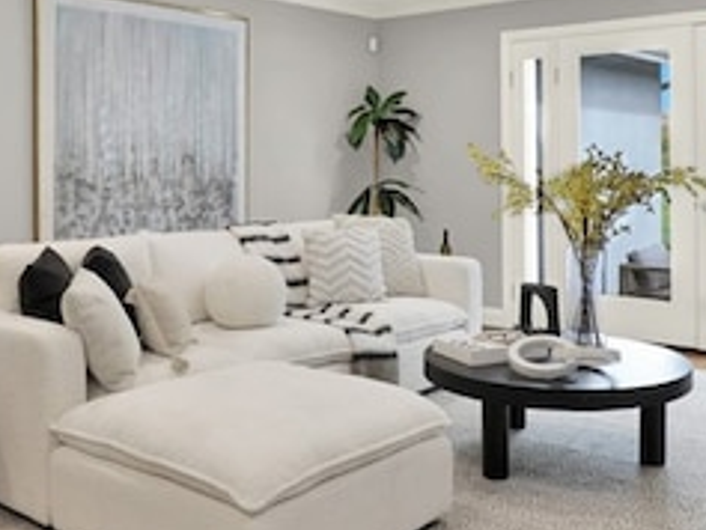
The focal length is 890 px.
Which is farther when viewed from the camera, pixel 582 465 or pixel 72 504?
pixel 582 465

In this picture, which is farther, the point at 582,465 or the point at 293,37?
the point at 293,37

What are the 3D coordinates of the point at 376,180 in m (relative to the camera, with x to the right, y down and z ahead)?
(0.19, -0.69, 7.05)

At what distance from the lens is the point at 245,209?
6.04 metres

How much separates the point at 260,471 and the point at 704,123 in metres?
4.21

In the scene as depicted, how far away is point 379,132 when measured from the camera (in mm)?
6889

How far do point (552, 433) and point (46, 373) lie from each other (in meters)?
2.22

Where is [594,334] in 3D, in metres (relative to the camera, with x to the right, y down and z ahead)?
(0.99, 0.27, 3.73)

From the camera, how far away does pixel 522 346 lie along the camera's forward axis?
3548mm

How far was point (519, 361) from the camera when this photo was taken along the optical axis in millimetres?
3468

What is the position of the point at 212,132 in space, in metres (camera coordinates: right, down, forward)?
(-0.91, -0.87, 5.71)

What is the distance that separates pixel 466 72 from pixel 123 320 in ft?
13.4

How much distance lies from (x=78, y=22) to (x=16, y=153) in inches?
32.7

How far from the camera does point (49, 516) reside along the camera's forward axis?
3033mm

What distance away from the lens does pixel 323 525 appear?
101 inches

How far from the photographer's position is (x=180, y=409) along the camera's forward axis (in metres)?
2.75

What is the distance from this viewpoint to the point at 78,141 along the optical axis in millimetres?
4997

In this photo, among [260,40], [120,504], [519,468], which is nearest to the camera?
[120,504]

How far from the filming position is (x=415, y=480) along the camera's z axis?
2.90m

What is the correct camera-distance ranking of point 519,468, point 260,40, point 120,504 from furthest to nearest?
point 260,40 > point 519,468 > point 120,504

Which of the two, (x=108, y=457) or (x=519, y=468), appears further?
(x=519, y=468)

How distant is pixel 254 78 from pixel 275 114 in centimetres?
32

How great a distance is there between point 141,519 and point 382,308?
213 cm
